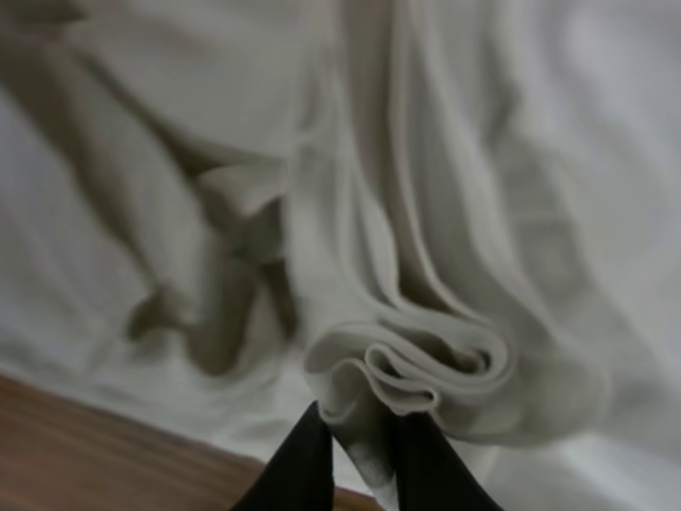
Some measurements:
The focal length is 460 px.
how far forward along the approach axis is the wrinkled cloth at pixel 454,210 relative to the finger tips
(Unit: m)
0.016 m.
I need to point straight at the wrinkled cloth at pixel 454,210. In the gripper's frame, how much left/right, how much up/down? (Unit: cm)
1.6 cm right and 4.1 cm up.
